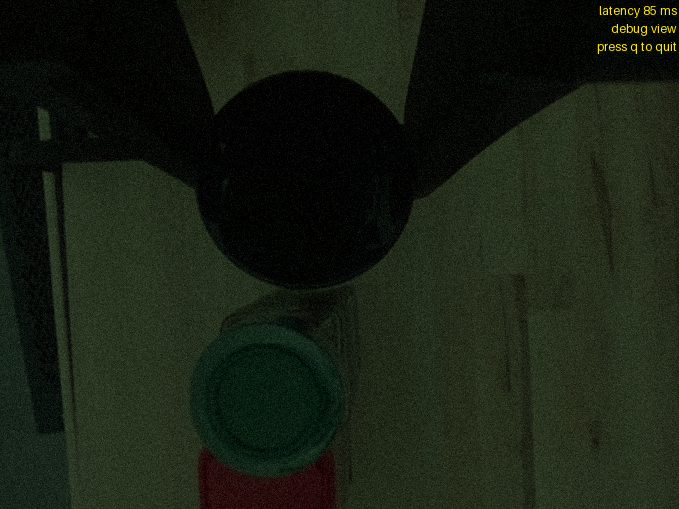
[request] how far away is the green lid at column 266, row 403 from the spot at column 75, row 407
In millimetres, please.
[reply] 176 mm
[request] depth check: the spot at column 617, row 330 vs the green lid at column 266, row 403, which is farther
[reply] the spot at column 617, row 330
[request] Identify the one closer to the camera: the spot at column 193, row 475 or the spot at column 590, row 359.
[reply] the spot at column 193, row 475
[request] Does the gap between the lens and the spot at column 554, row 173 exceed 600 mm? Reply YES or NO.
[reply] NO
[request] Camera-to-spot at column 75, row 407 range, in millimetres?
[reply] 251 mm
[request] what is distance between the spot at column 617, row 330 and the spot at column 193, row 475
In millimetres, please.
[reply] 330 mm
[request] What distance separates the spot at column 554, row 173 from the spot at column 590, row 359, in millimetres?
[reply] 155 mm
